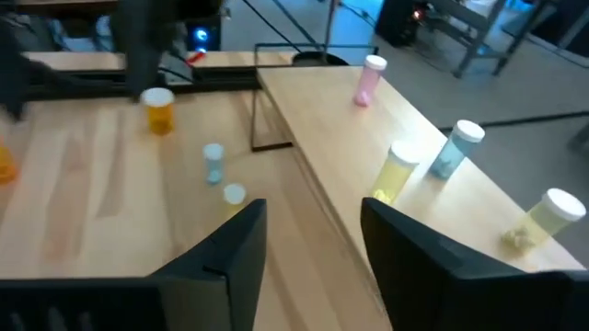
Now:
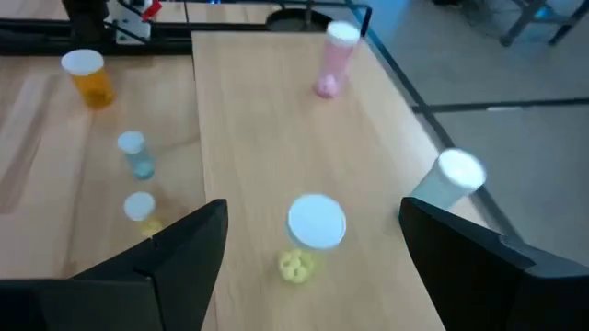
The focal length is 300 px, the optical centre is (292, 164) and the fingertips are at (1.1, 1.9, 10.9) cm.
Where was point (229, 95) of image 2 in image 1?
[302, 108]
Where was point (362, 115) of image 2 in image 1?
[389, 116]
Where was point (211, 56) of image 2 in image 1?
[277, 84]
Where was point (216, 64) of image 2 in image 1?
[282, 89]
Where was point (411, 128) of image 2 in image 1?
[423, 123]
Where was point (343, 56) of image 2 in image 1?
[375, 77]
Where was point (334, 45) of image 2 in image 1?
[370, 70]
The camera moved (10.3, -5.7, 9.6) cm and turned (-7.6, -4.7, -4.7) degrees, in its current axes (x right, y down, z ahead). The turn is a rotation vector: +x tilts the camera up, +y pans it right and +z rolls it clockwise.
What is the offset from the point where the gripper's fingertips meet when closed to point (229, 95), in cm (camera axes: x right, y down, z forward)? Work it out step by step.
In image 1: (302, 108)
Lens distortion: small
Without the rotation = (302, 108) rotated by (7.6, 4.7, 4.7) degrees = (334, 67)
Disparity in x = 334 - 229 = 105 px
Pixels from centre = 334 - 292 = 42 px
Depth = (focal length * move right - pixels from centre * move ahead) / disparity = (300 * 10.3 - 42 * 9.6) / 105 = (3090 - 403.2) / 105 = 2686.8 / 105 = 25.6 cm
Right of the camera = (x - centre x) * depth / focal length = (229 - 292) * 25.6 / 300 = -5.4 cm
Down from the camera = (y - centre y) * depth / focal length = (95 - 164) * 25.6 / 300 = -5.9 cm
Offset = (right, down, depth) - fingertips = (-5.4, -5.9, 25.6) - (1.1, 1.9, 10.9) = (-6.5, -7.8, 14.7) cm
Between the fingers? no
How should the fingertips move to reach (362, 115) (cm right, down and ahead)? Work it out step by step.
In image 1: (389, 116)
Lens distortion: small
Without the rotation = (389, 116) rotated by (7.6, 4.7, 4.7) degrees = (426, 82)
Disparity in x = 426 - 362 = 64 px
Pixels from centre = 426 - 292 = 134 px
Depth = (focal length * move right - pixels from centre * move ahead) / disparity = (300 * 10.3 - 134 * 9.6) / 64 = (3090 - 1286.4) / 64 = 1803.6 / 64 = 28.2 cm
Right of the camera = (x - centre x) * depth / focal length = (362 - 292) * 28.2 / 300 = 6.6 cm
Down from the camera = (y - centre y) * depth / focal length = (115 - 164) * 28.2 / 300 = -4.6 cm
Offset = (right, down, depth) - fingertips = (6.6, -4.6, 28.2) - (1.1, 1.9, 10.9) = (5.5, -6.5, 17.3) cm
Between the fingers? no
